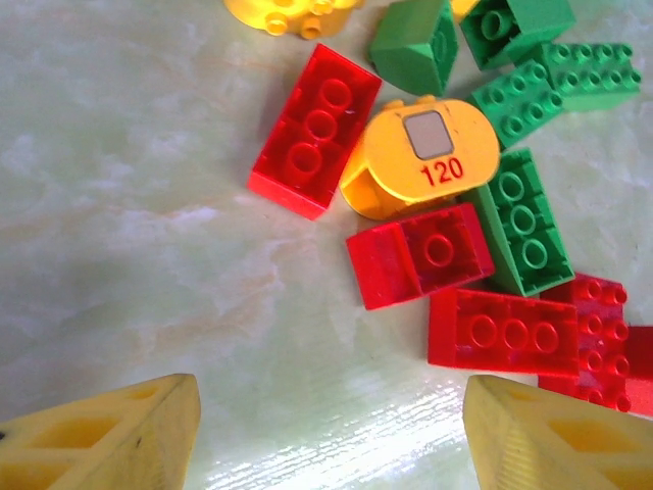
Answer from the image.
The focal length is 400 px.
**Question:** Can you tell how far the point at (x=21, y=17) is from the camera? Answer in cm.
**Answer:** ~15.2 cm

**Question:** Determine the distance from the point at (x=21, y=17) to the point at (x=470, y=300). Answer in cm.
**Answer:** ~20.8 cm

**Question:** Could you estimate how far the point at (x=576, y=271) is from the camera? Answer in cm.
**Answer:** ~21.1 cm

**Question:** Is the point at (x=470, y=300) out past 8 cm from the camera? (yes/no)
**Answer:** yes

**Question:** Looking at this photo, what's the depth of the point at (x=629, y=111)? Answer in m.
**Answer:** ~0.248 m

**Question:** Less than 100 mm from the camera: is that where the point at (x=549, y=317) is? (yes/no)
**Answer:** no

